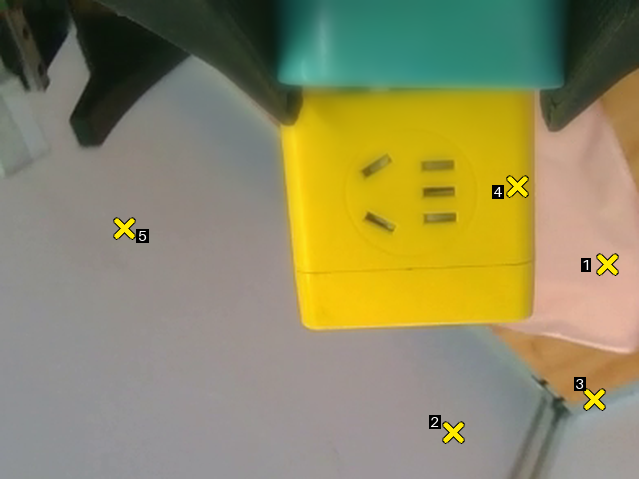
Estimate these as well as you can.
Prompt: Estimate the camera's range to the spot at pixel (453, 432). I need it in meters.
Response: 0.749 m.

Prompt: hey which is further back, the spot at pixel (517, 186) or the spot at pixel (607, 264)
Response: The spot at pixel (607, 264).

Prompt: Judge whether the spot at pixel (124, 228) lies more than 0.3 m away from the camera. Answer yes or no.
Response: Yes.

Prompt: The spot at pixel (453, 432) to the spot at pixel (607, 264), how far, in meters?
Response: 0.256 m.

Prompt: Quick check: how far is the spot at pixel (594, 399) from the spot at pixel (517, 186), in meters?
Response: 0.689 m.

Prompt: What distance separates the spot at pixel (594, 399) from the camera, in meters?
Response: 0.744 m.

